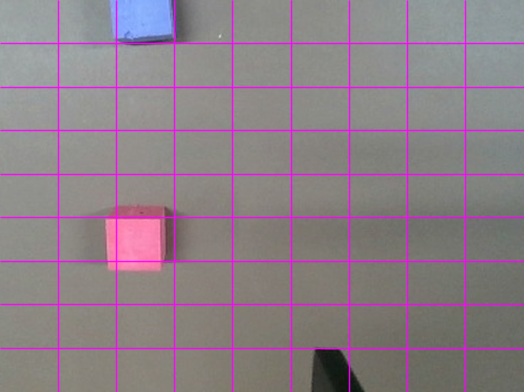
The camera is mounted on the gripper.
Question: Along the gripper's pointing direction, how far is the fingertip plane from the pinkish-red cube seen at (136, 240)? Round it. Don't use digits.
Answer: Forty-three centimetres.

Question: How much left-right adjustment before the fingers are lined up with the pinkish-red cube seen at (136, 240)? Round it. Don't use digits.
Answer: Five centimetres left.

